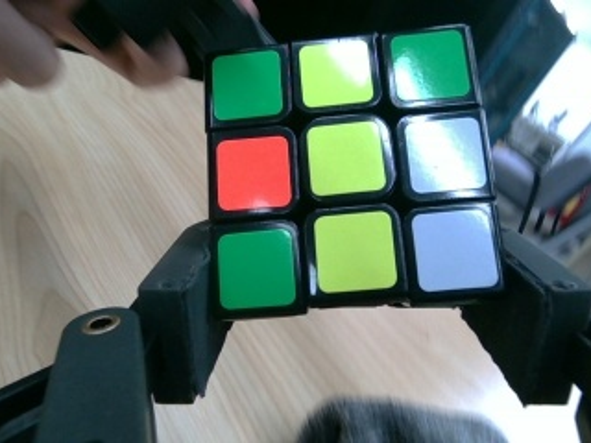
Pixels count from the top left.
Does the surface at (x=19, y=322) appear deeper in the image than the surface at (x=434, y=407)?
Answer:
no
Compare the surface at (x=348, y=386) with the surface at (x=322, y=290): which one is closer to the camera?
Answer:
surface at (x=322, y=290)
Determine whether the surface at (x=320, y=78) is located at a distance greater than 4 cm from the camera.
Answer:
yes
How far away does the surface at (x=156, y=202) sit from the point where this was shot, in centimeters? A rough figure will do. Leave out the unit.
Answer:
28
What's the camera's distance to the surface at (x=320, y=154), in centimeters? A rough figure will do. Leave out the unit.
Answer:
8
